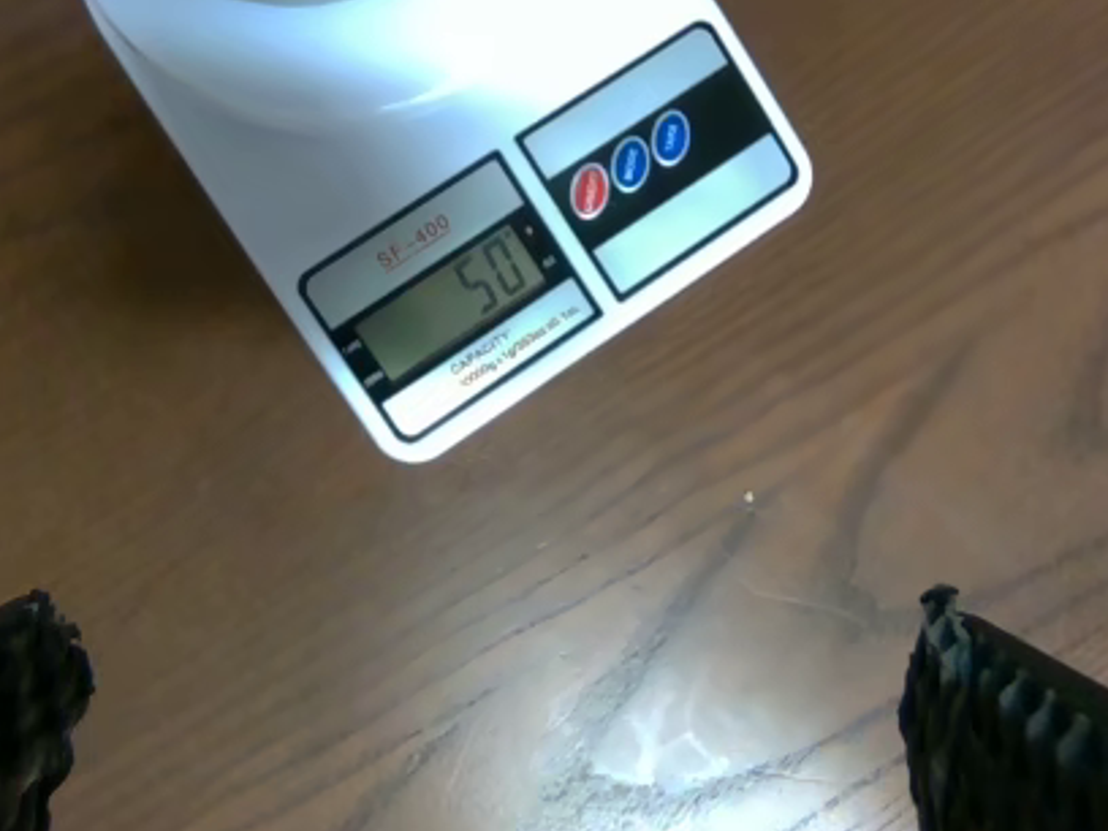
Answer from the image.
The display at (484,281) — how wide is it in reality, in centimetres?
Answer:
1.9 centimetres.
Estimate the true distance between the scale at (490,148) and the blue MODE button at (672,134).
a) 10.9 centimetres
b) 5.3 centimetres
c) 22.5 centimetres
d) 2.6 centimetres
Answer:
b
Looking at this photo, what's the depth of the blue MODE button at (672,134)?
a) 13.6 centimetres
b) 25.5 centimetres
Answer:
b
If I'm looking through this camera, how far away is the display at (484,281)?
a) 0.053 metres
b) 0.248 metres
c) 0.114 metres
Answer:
b
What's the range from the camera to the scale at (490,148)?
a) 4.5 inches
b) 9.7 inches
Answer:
b
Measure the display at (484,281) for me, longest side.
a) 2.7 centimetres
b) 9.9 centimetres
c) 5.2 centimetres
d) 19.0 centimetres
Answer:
c
